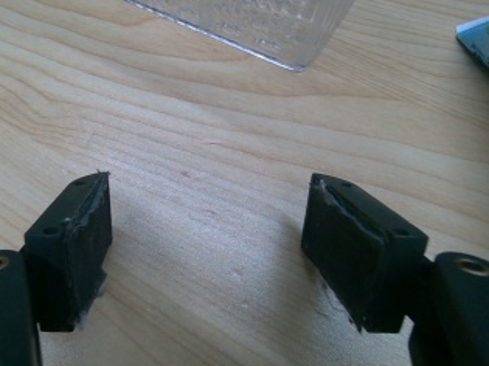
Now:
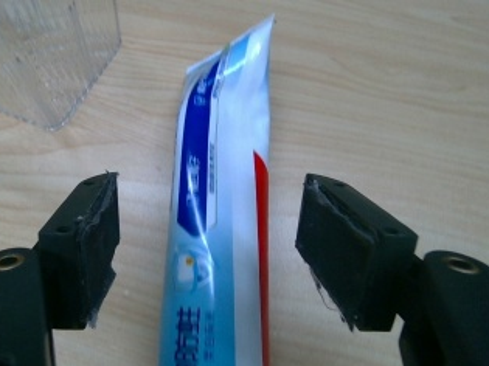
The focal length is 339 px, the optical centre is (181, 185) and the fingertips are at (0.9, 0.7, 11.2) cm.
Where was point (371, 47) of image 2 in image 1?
out of view
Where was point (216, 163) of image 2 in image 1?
out of view
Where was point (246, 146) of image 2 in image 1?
out of view
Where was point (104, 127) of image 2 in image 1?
[364, 79]
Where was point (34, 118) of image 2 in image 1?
[268, 54]
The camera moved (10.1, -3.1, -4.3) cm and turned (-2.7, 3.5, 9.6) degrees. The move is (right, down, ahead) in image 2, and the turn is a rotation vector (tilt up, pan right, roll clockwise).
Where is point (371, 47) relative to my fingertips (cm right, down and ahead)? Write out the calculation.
In image 1: out of view, so can't triangulate
Estimated depth: about 21.0 cm
Right of the camera: about 12.0 cm
Down from the camera: about -8.7 cm
Offset = (right, down, depth) - fingertips = (12.0, -8.7, 21.0) - (0.9, 0.7, 11.2) = (11.1, -9.4, 9.8) cm
Between the fingers? no
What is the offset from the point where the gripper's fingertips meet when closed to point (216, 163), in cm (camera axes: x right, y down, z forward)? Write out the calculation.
In image 1: out of view, so can't triangulate
Estimated depth: about 13.4 cm
Right of the camera = (x - centre x) * depth / focal length = (216 - 181) * 13.4 / 339 = 1.4 cm
Down from the camera = (y - centre y) * depth / focal length = (163 - 185) * 13.4 / 339 = -0.9 cm
Offset = (right, down, depth) - fingertips = (1.4, -0.9, 13.4) - (0.9, 0.7, 11.2) = (0.5, -1.6, 2.2) cm
Between the fingers? no
